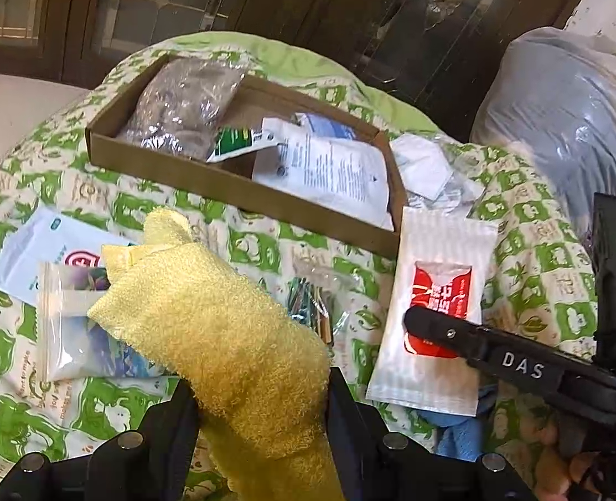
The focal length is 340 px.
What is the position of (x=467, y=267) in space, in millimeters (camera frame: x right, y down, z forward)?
(108, 9, 211)

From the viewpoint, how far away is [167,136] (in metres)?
0.262

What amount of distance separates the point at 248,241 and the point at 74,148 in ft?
0.595

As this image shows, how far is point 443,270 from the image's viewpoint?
218 millimetres

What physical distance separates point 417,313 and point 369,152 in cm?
22.1

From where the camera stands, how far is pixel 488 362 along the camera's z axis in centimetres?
13.6

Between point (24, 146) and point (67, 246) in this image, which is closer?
point (67, 246)

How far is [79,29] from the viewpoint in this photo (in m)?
0.891

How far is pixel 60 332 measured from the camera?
0.141 meters

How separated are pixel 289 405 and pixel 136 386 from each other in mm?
110

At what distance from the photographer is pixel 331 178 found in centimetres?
32.1

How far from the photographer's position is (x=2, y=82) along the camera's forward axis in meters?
0.888

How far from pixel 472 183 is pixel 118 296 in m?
0.476

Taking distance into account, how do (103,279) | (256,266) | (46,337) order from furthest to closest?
(256,266) > (103,279) > (46,337)

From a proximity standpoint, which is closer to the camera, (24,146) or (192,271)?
(192,271)

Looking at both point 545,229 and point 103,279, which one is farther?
point 545,229

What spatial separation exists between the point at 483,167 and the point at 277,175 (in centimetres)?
33.7

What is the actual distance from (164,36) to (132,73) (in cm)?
87.1

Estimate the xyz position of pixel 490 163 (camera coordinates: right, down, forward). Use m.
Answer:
(0.276, -0.135, 0.447)

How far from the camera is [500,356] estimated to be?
129 mm

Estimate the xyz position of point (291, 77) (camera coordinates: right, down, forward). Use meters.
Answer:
(-0.020, -0.301, 0.539)

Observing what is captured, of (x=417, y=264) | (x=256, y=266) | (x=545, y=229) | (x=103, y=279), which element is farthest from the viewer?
(x=545, y=229)

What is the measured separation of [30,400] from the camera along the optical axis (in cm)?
11.9
